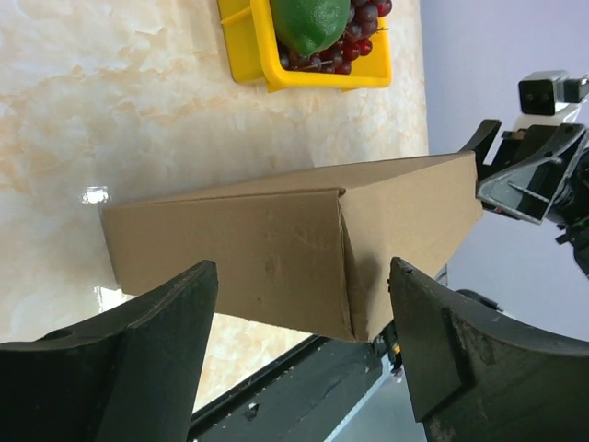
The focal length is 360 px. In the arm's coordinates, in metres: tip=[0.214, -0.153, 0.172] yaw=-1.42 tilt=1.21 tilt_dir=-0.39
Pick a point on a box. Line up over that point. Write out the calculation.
Box: pixel (301, 243)
Going straight down, the gripper lands at: (301, 267)
Offset right in the image ≈ -0.008 m
Offset up in the image ≈ 0.010 m
Image right, in the arm's axes = (cos(yaw), sin(yaw)) = (cos(-1.42), sin(-1.42)) = (0.150, -0.989)
Image up, in the arm's axes = (-sin(yaw), cos(yaw)) = (0.989, 0.150)
Move = offset right * image right + offset up * image up = -0.008 * (0.150, -0.989) + 0.010 * (0.989, 0.150) = (0.009, 0.009) m
New position = tip + move = (0.214, -0.153) + (0.009, 0.009) = (0.223, -0.144) m
Distance to move = sqrt(0.009^2 + 0.009^2) = 0.013 m
Lined up to begin with (within 0.02 m)? 0.013 < 0.02, so yes
